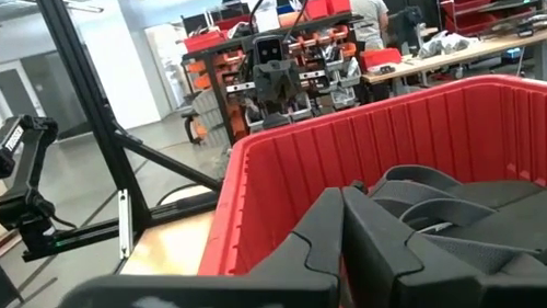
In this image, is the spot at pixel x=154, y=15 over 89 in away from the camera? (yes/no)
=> yes
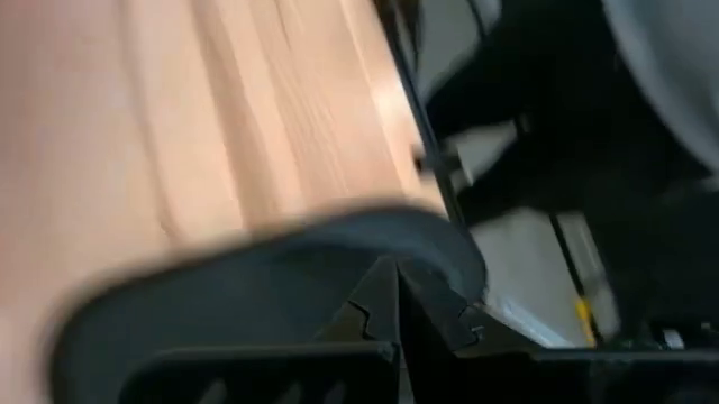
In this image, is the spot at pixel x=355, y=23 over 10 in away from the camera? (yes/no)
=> yes
